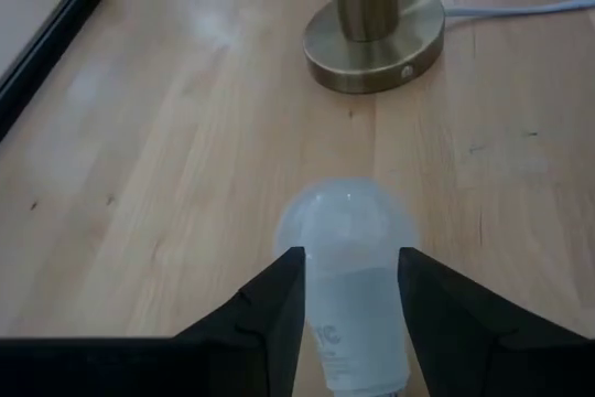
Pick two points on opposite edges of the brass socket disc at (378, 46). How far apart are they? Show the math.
Real size ≈ 9.9 cm
Opposite edges: (304, 48), (442, 45)
Size in the image = √((442 − 304)² + (48 − 45)²) = 138 px
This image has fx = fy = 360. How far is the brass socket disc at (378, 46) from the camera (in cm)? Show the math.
Distance from the camera = focal length × real size / size in the image = 360 × 9.9 / 138 = 25.8 cm
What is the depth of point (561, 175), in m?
0.19
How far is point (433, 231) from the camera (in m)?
0.19
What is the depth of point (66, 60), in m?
0.39
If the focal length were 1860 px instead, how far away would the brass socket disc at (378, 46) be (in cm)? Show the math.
Distance from the camera = focal length × real size / size in the image = 1860 × 9.9 / 138 = 133.4 cm
